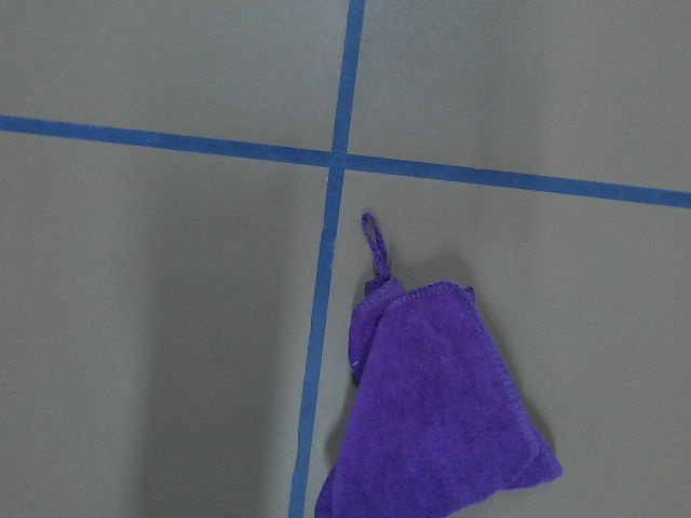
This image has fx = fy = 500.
distance between the brown worktop near (x=163, y=323) and pixel (x=103, y=358) (millimetres) = 47
pixel (x=103, y=358) z distance from camera (millimetres) = 329
pixel (x=507, y=228) distance to camera (millimetres) = 322
depth reading for the brown worktop near (x=163, y=323) (millimetres) = 328
lens-to-pixel (x=61, y=257) distance (millimetres) = 327
measured distance pixel (x=604, y=104) to pixel (x=282, y=150) (millimetres) = 208
estimated 3D distance, pixel (x=348, y=383) to pixel (x=61, y=257) (millimetres) = 206
Euclidean distance pixel (x=363, y=33) to pixel (x=507, y=228) (millimetres) = 155
